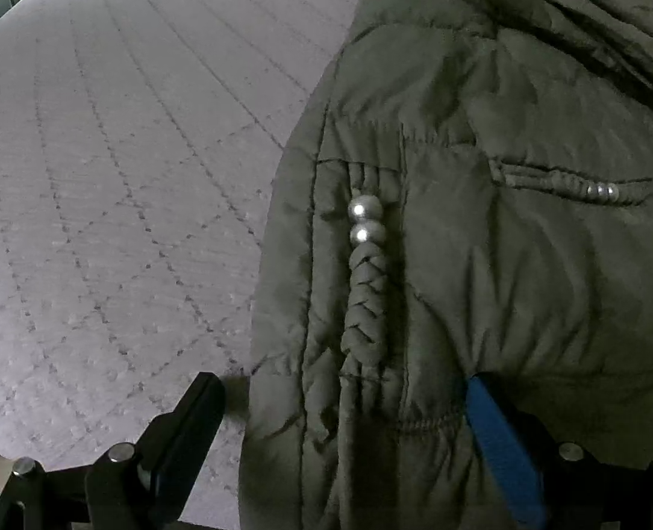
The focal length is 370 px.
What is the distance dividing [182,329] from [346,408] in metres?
0.07

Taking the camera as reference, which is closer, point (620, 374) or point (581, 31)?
point (620, 374)

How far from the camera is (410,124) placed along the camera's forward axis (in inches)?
5.18

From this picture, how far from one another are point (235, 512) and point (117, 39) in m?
0.28

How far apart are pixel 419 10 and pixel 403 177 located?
144 millimetres

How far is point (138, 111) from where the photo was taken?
163mm

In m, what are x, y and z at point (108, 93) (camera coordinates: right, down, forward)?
(-0.124, -0.098, 0.168)

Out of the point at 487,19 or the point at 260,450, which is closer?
the point at 260,450

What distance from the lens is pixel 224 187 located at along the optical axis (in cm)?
14.8

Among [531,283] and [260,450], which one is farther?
[531,283]

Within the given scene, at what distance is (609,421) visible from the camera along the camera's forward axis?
0.10 meters

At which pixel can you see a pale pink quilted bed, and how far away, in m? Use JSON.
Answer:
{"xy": [73, 179], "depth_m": 0.143}

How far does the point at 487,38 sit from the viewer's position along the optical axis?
0.628 ft

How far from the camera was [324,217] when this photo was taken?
0.11 m

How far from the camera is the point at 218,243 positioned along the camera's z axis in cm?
13.7

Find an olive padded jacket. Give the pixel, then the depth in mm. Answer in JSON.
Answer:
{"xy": [524, 239], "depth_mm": 121}

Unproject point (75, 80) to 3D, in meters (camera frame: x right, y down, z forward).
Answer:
(-0.159, -0.118, 0.173)

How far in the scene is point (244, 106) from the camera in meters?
0.17

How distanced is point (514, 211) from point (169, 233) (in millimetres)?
133
